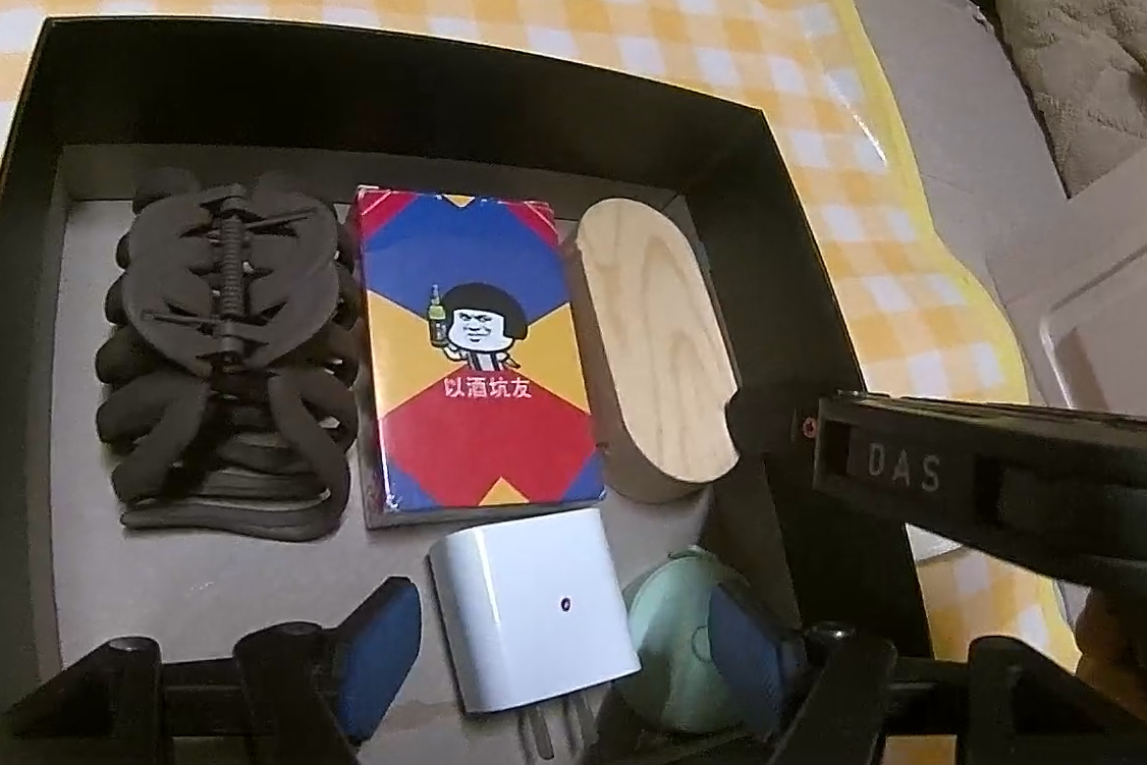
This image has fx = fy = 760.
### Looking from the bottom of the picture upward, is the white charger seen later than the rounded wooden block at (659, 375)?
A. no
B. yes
A.

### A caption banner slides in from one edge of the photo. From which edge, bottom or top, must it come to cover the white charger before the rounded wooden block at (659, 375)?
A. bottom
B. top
A.

